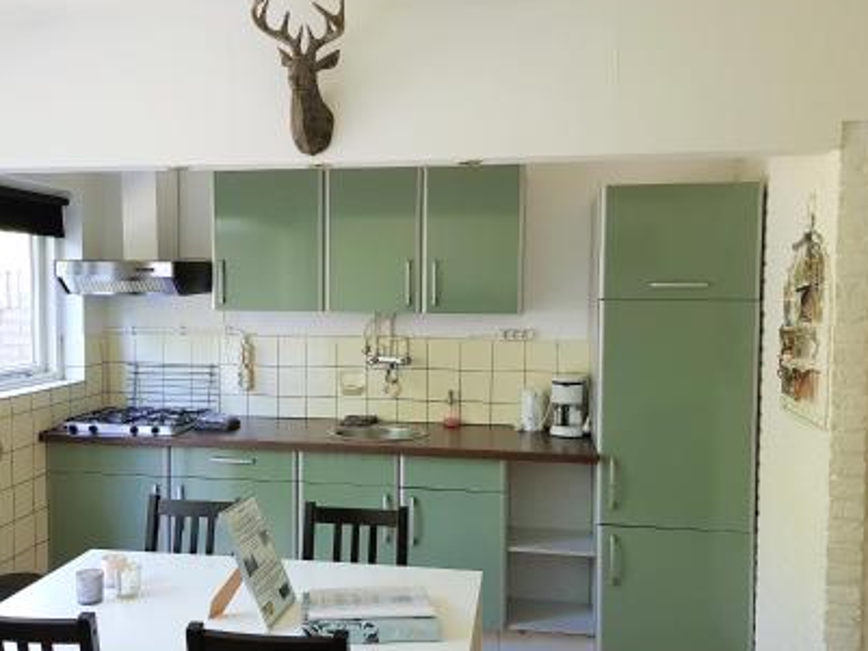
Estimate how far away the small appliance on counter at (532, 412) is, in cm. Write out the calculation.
Edge pixels: (534, 387), (531, 432)
Real span ≈ 20.5 cm
Apparent span = √((534 − 531)² + (432 − 387)²) = 45 px
Focal length ≈ 880 px
Distance from the camera = focal length × real span ÷ apparent span = 880 × 20.5 ÷ 45 = 400.9 cm
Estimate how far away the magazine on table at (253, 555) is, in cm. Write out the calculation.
Edge pixels: (232, 503), (282, 620)
Real span ≈ 30.5 cm
Apparent span = √((282 − 232)² + (620 − 503)²) = 127 px
Distance from the camera = focal length × real span ÷ apparent span = 880 × 30.5 ÷ 127 = 211.3 cm
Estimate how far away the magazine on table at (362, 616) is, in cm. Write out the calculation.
Edge pixels: (301, 617), (437, 613)
Real span ≈ 32.4 cm
Apparent span = √((437 − 301)² + (617 − 613)²) = 136 px
Distance from the camera = focal length × real span ÷ apparent span = 880 × 32.4 ÷ 136 = 209.6 cm
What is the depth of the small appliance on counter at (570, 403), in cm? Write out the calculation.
Edge pixels: (569, 375), (568, 438)
Real span ≈ 27.5 cm
Apparent span = √((569 − 568)² + (438 − 375)²) = 63 px
Distance from the camera = focal length × real span ÷ apparent span = 880 × 27.5 ÷ 63 = 384.1 cm
